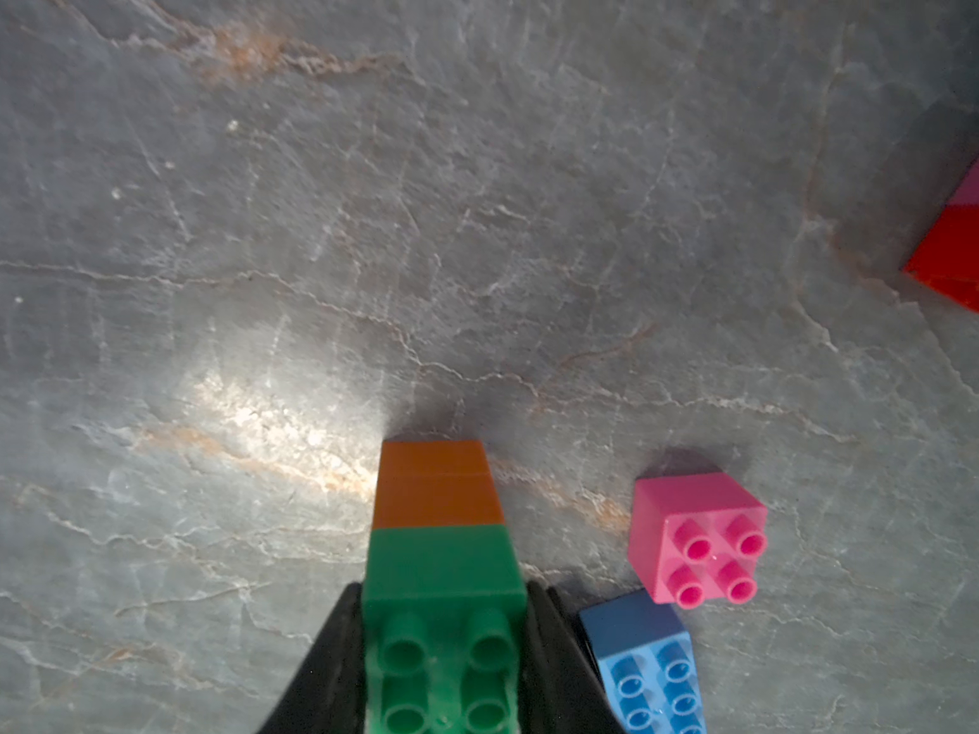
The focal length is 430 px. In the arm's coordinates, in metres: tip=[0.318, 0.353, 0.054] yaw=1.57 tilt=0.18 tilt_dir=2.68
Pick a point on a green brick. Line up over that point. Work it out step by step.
Green brick: pixel (444, 564)
Where the gripper would land: (439, 611)
Error right in the image ≈ 0.001 m
Error up in the image ≈ 0.015 m
Image right, in the arm's axes = (cos(yaw), sin(yaw)) = (cos(1.57), sin(1.57)) = (0.001, 1.000)
Image up, in the arm's axes = (-sin(yaw), cos(yaw)) = (-1.000, 0.001)
Move = error right * image right + error up * image up = 0.001 * (0.001, 1.000) + 0.015 * (-1.000, 0.001) = (-0.015, 0.001) m
New position = tip + move = (0.318, 0.353) + (-0.015, 0.001) = (0.303, 0.354) m
Distance to move = sqrt((-0.015)^2 + 0.001^2) = 0.015 m
Lined up to begin with (within 0.02 m)? 0.015 < 0.02, so yes
